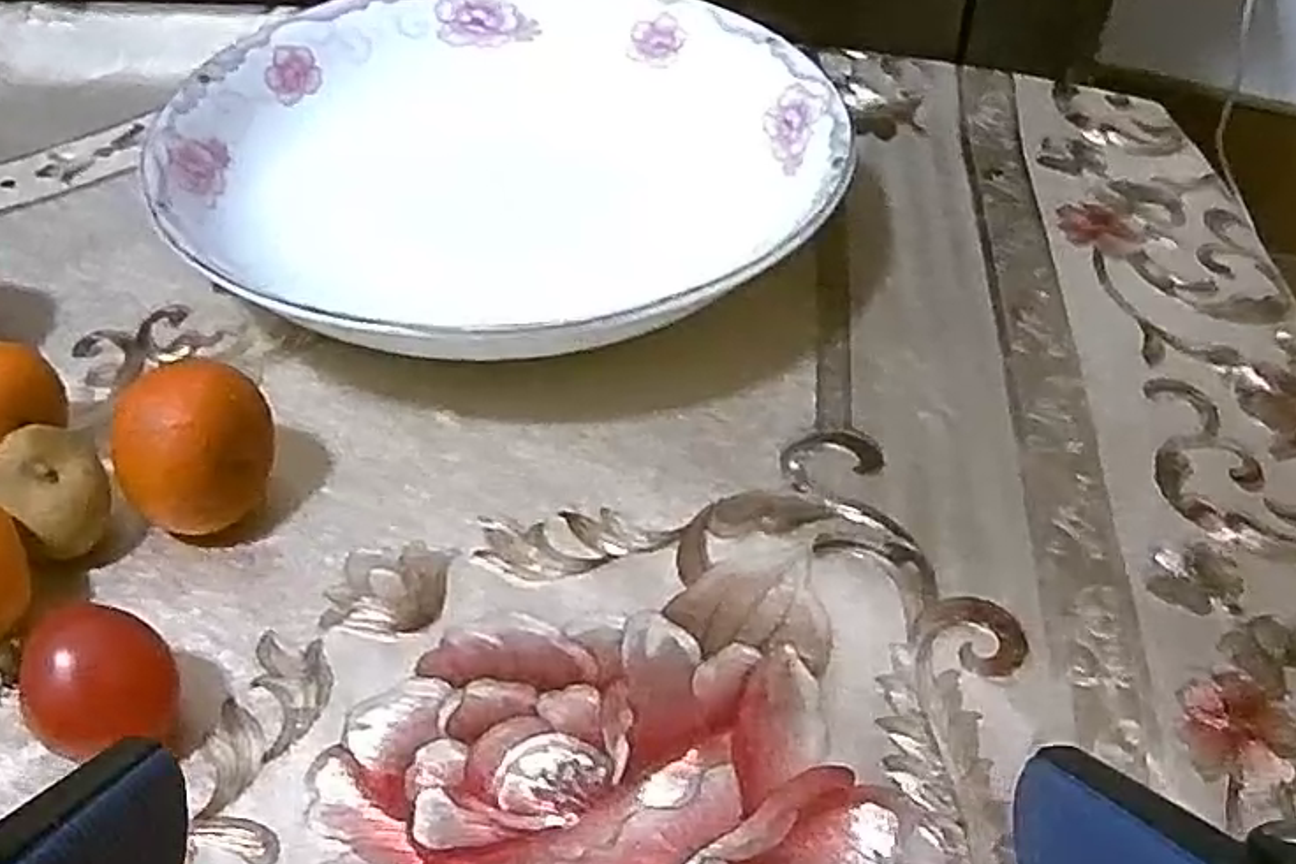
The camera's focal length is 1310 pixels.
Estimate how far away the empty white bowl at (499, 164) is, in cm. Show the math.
Physical span ≈ 17.4 cm
Edge pixels: (140, 177), (852, 157)
Apparent span = √((852 - 140)² + (177 - 157)²) = 712 px
Depth = focal length · physical span / apparent span = 1310 · 17.4 / 712 = 32.0 cm
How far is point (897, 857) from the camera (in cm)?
20.5
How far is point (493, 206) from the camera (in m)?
0.337
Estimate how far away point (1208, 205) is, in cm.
36.4
